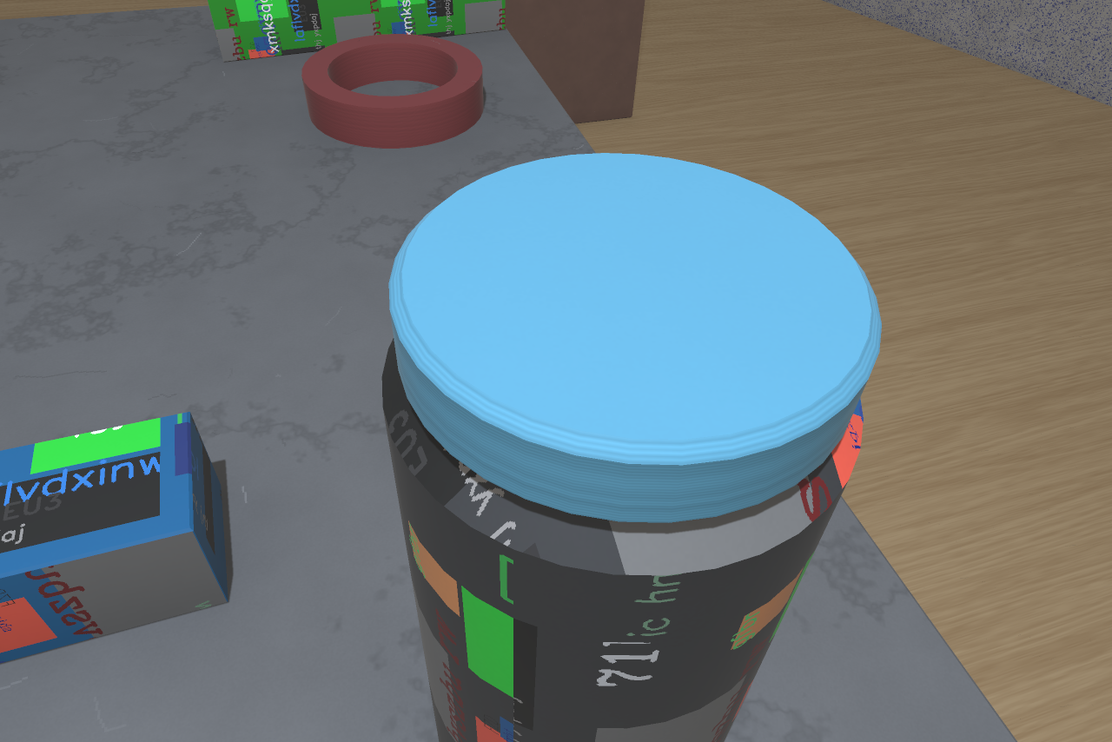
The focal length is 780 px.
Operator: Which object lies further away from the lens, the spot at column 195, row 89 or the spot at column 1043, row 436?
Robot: The spot at column 1043, row 436.
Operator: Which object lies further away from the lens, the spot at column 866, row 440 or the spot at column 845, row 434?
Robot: The spot at column 866, row 440.
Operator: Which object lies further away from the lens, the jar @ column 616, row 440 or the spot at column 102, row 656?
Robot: The spot at column 102, row 656.
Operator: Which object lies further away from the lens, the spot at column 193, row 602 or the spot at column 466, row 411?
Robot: The spot at column 193, row 602.
